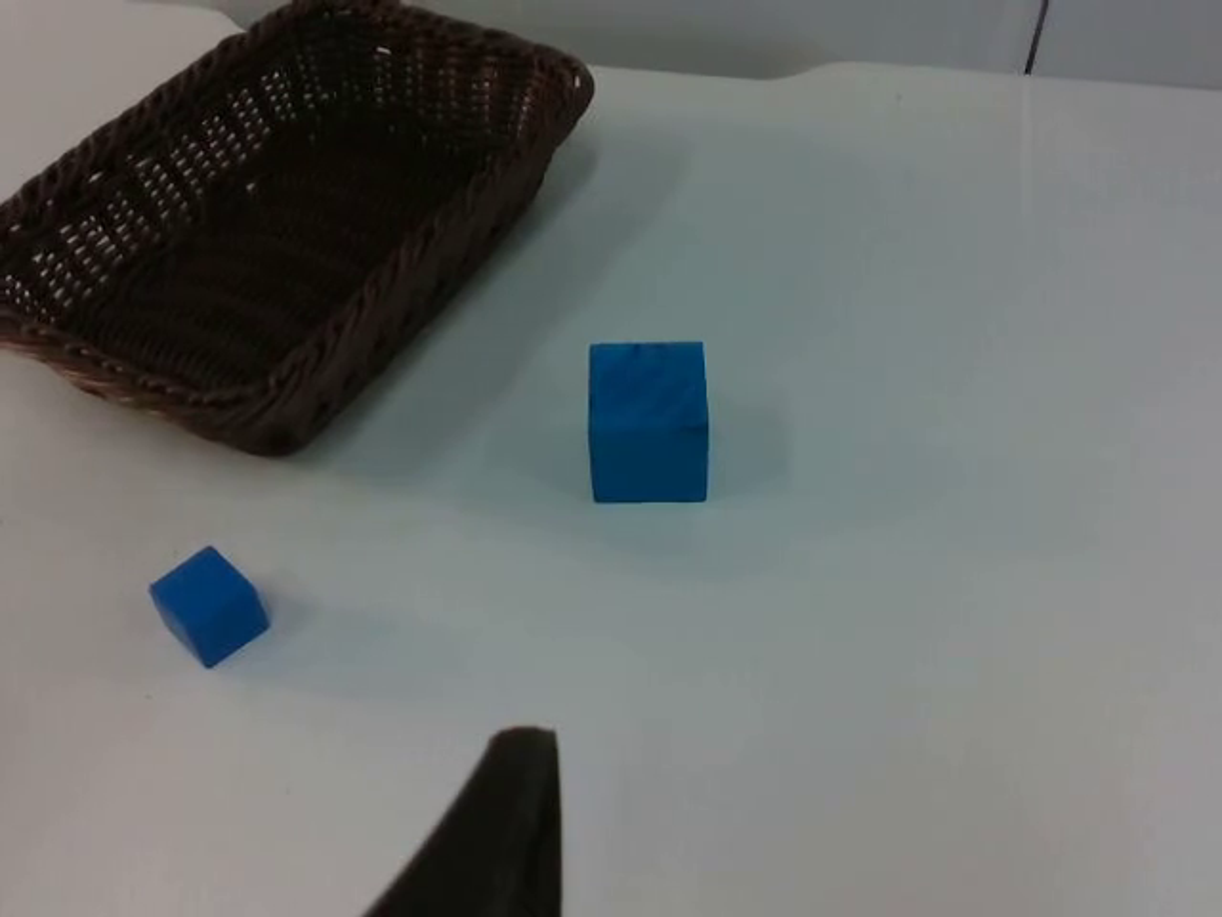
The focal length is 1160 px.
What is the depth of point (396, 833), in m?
0.411
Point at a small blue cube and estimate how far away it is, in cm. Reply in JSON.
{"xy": [207, 604], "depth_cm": 44.5}
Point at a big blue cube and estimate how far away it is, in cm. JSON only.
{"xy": [650, 423], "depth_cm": 46.8}
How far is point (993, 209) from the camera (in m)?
0.631
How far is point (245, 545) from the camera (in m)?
0.497
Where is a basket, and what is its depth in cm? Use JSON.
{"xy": [289, 213], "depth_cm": 62.6}
